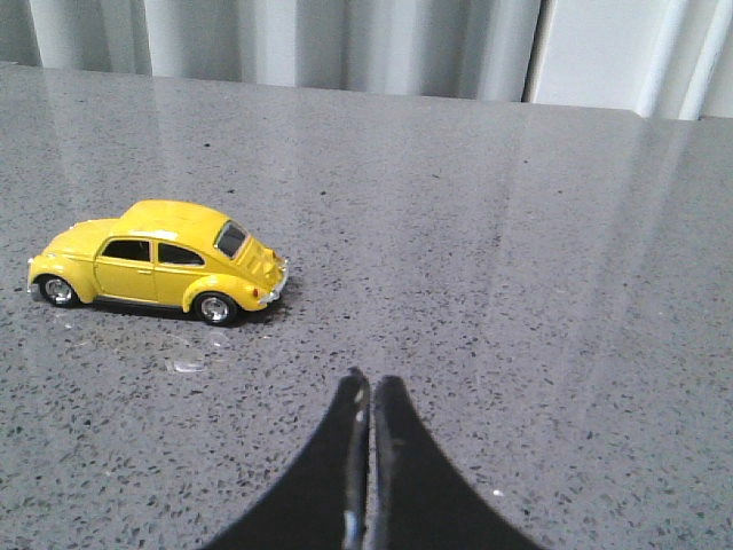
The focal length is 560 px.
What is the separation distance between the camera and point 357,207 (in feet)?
1.192

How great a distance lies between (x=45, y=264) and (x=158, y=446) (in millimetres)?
105

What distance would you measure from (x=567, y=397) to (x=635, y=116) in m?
0.499

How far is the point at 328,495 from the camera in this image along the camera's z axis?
72 millimetres

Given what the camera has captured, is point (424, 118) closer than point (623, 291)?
No

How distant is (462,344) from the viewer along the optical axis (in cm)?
24.6

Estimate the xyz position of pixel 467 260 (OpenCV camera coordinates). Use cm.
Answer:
(5.4, -0.1, 31.3)

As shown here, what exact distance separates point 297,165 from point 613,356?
0.266 metres

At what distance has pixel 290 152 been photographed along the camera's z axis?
0.445m

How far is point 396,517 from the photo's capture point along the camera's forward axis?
0.068 metres

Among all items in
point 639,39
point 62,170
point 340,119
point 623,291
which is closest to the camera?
point 623,291

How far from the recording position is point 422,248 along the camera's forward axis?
1.058 feet

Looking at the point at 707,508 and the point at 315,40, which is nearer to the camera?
the point at 707,508

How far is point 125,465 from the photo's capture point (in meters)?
0.180

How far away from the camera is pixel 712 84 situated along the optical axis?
0.608 m

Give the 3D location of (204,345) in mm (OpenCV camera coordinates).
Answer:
(-69, 34, 234)

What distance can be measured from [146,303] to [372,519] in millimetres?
177

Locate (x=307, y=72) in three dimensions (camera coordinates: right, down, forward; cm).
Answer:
(-7.2, -21.6, 64.1)

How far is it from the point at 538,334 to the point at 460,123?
344 millimetres

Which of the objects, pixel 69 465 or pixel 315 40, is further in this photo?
pixel 315 40

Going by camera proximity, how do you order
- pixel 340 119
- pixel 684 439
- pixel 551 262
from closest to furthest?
pixel 684 439 < pixel 551 262 < pixel 340 119

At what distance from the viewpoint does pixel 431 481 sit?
0.076m

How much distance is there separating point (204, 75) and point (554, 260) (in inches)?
19.23
